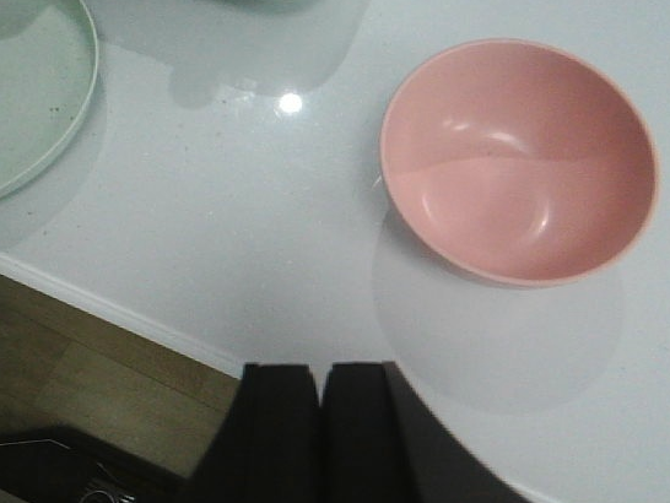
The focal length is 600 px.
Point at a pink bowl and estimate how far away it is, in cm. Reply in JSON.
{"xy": [518, 161], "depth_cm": 34.0}
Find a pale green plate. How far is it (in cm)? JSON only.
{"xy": [9, 39], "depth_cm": 37.3}
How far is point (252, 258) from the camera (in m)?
0.335
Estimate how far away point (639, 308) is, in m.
0.330
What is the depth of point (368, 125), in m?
0.369
